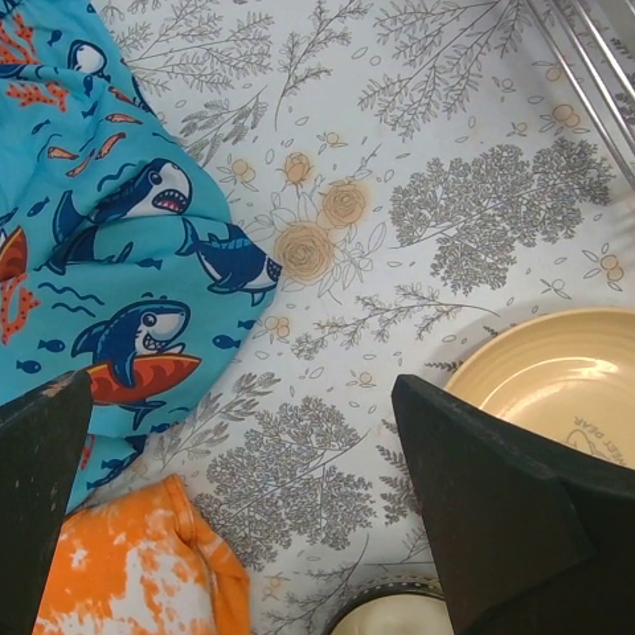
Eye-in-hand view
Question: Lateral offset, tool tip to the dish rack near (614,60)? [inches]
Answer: For the dish rack near (614,60): 8.5 in right.

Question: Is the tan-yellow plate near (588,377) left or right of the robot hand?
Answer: Right!

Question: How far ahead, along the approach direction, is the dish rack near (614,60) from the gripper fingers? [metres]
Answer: 0.229 m more.

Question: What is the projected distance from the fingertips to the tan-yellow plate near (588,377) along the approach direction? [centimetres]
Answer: Roughly 9.4 cm.

